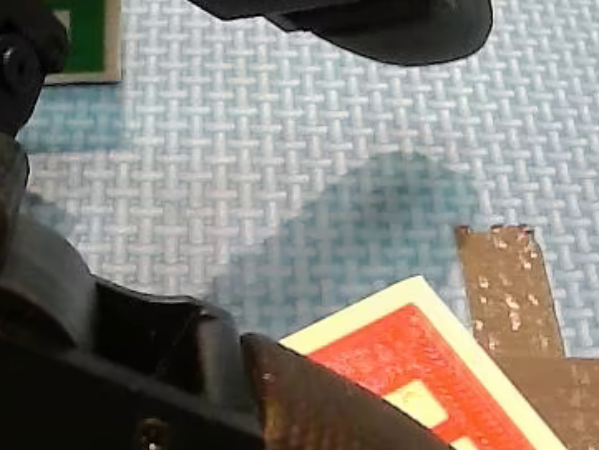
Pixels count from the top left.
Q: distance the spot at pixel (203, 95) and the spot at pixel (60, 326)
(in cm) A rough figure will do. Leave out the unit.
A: 13
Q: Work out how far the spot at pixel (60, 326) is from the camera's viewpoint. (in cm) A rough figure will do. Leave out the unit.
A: 8
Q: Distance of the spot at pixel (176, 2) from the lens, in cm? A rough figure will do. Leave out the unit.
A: 22
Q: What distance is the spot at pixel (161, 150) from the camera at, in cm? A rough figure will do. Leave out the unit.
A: 19
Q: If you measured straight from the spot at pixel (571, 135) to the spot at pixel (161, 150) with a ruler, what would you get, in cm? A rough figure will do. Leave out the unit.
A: 8
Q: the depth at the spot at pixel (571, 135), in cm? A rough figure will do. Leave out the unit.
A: 21
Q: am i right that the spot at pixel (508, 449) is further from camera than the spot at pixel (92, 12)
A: no
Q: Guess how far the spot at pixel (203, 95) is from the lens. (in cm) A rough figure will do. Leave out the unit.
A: 20
